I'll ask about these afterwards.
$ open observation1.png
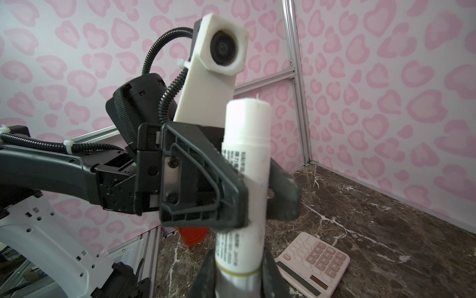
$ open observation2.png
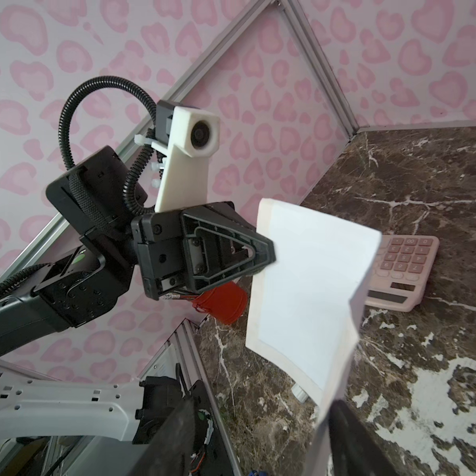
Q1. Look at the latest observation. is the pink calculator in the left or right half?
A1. right

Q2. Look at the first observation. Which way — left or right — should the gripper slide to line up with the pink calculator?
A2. right

